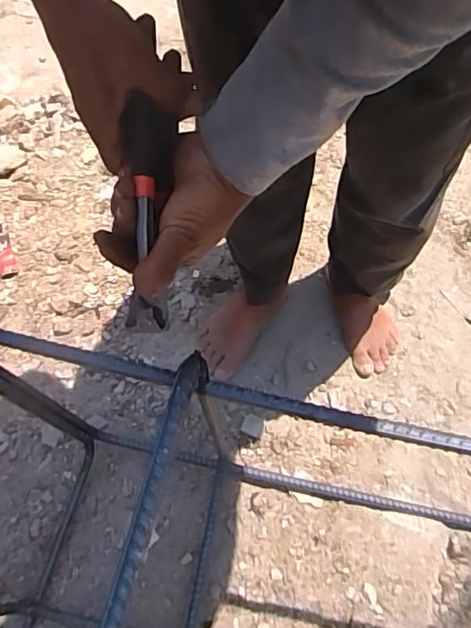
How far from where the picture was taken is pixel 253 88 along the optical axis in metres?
0.319

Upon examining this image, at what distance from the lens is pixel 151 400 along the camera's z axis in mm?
892

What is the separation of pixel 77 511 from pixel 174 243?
61.8cm

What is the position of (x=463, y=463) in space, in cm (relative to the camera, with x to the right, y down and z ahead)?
(34.5, 21.9, 81.3)

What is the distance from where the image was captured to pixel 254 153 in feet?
1.077

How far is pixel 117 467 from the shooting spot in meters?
0.861

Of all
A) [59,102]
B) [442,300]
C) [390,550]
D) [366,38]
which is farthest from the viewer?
[59,102]

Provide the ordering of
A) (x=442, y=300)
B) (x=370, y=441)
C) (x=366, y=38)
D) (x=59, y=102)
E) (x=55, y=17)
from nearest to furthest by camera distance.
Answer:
(x=366, y=38) → (x=55, y=17) → (x=370, y=441) → (x=442, y=300) → (x=59, y=102)

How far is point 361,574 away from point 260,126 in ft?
2.136

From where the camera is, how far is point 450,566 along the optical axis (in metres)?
0.750

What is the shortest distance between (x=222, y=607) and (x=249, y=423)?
239 mm

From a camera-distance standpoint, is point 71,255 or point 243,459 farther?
point 71,255

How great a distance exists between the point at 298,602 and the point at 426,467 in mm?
254

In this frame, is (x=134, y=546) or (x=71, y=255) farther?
(x=71, y=255)

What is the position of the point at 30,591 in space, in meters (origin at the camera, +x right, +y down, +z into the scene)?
(-0.273, 0.364, 0.794)

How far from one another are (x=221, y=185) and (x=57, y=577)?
67.0 centimetres

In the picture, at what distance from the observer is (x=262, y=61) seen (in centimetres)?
31.2

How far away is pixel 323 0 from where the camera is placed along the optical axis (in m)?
0.273

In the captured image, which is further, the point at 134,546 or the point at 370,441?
the point at 370,441

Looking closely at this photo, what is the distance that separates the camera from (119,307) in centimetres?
96.6

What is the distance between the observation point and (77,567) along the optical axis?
0.802 metres

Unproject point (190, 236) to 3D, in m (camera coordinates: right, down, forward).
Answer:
(-0.029, -0.053, 0.346)

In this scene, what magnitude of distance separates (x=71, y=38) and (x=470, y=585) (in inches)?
31.24
